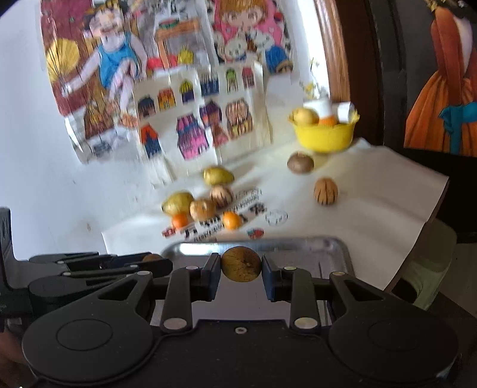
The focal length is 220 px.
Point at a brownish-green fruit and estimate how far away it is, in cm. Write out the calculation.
Location: (241, 264)
Edge pixels: (241, 246), (241, 282)
Apparent size = 282 - 246 = 36 px
Real size: about 2.2 cm
Distance = focal length * real size / apparent size = 220 * 2.2 / 36 = 13.4 cm
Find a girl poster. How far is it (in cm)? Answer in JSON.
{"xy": [249, 29], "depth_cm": 46.6}
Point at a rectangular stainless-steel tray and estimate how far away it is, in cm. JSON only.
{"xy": [322, 256], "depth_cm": 31.9}
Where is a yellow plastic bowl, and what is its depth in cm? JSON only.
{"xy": [317, 138], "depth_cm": 54.3}
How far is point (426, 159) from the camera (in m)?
0.695
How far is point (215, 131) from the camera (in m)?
0.547
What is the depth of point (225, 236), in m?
0.404
